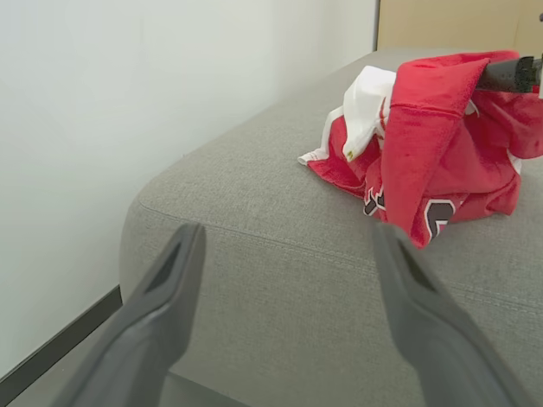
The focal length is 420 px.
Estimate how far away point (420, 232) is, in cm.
32.3
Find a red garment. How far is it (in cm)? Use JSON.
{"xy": [433, 176], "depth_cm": 31.1}
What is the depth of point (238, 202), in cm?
43.3
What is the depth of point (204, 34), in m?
0.867
